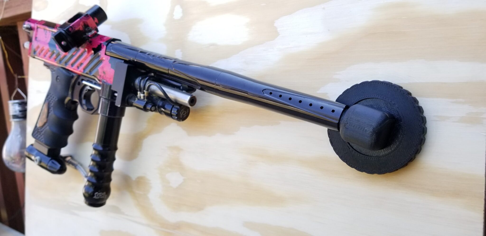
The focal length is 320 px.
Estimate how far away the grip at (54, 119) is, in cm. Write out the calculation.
Endpoints: (66, 69), (44, 168)
Actual span ≈ 15.5 cm
Span in the image = √((66 − 44)² + (168 − 69)²) = 101 px
Distance from the camera = focal length × actual span / span in the image = 320 × 15.5 / 101 = 49.1 cm
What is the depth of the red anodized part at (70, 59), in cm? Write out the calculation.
Endpoints: (29, 47), (113, 69)
Actual span ≈ 12.6 cm
Span in the image = √((113 − 29)² + (69 − 47)²) = 87 px
Distance from the camera = focal length × actual span / span in the image = 320 × 12.6 / 87 = 46.3 cm
